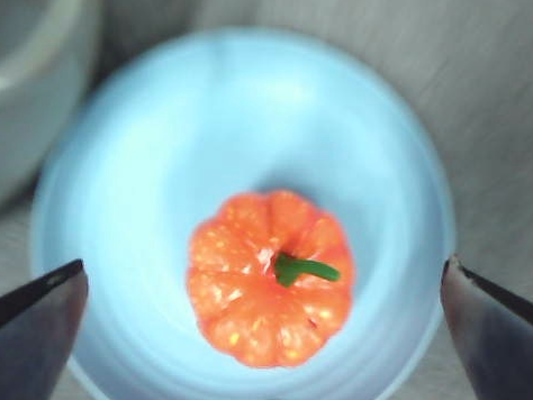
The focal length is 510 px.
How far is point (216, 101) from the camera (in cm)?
27.7
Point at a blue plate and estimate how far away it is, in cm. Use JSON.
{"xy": [146, 144], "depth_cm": 27.5}
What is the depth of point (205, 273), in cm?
21.1
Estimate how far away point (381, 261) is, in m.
0.265
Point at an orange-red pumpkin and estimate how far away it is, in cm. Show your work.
Position in the image: (269, 276)
Endpoints: (270, 193), (270, 366)
Apparent span = 366 - 193 = 173 px
Physical span ≈ 7.2 cm
Distance from the camera = focal length × physical span / apparent span = 510 × 7.2 / 173 = 21.2 cm
